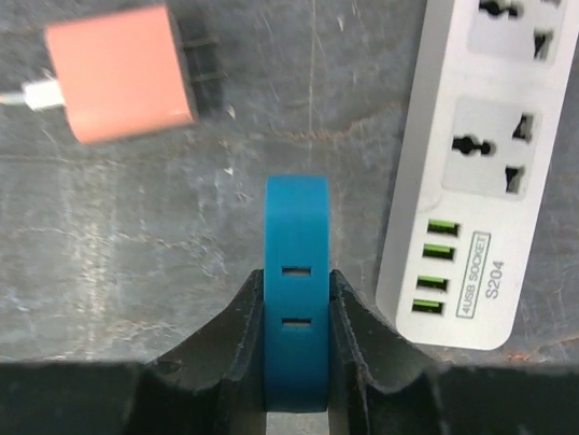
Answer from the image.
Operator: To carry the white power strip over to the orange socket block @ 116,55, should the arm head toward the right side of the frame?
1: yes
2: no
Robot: 2
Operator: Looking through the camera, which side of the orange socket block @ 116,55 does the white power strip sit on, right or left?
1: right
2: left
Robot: 1
